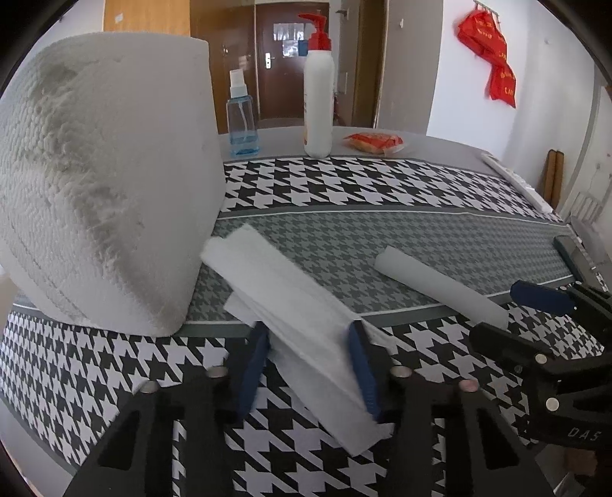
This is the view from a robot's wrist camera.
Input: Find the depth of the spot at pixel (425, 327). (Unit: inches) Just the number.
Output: 5.1
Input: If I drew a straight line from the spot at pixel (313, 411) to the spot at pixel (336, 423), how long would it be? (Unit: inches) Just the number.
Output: 0.5
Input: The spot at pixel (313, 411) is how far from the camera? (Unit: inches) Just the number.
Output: 3.9
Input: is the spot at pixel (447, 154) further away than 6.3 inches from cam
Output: Yes
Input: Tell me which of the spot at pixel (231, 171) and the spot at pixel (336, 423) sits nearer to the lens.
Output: spot at pixel (336, 423)
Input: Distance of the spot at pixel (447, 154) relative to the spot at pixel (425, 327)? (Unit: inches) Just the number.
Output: 14.7
